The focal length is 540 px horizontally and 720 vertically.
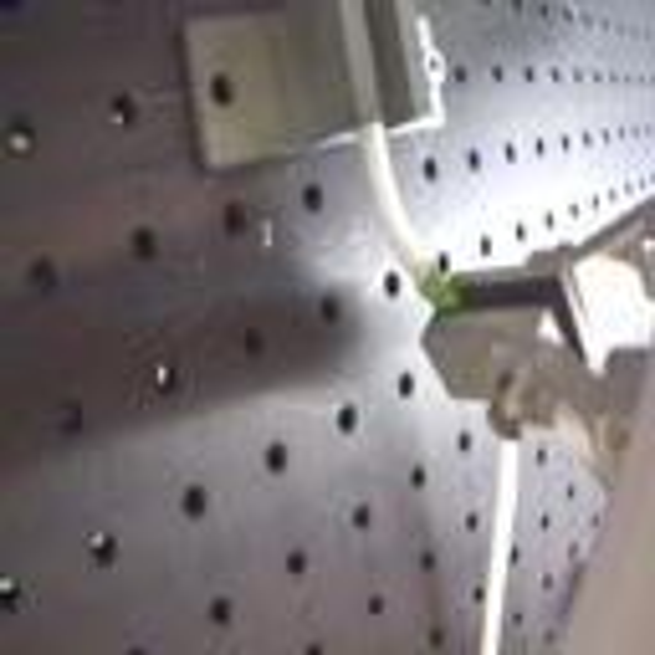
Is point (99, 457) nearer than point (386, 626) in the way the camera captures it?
Yes

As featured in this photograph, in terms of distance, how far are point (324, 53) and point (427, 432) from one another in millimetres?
100

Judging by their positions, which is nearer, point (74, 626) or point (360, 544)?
point (74, 626)

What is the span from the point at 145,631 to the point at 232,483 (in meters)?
0.04

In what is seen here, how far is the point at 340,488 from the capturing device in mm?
159

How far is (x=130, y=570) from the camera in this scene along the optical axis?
0.12 metres

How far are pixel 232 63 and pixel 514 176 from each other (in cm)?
12.8

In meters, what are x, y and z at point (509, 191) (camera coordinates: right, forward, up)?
(0.072, 0.208, 0.043)

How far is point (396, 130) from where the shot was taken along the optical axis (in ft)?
0.55

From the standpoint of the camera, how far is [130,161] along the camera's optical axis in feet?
0.40

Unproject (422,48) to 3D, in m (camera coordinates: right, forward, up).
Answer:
(0.024, 0.136, 0.057)

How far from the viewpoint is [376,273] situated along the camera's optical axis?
16.6cm

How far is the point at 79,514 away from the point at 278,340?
0.06 meters

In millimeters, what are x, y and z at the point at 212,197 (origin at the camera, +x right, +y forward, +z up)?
(-31, 134, 26)

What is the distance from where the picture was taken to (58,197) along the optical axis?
0.11 metres

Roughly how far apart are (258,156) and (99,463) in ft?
0.23

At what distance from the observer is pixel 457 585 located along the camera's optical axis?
0.19 meters

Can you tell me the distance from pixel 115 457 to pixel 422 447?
0.333ft

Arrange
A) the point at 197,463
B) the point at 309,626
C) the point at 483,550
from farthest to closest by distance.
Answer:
the point at 483,550 > the point at 309,626 > the point at 197,463

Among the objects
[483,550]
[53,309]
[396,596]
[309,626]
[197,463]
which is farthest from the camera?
[483,550]

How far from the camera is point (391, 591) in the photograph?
17.3cm

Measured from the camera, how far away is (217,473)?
136mm

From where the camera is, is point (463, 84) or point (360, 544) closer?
point (360, 544)
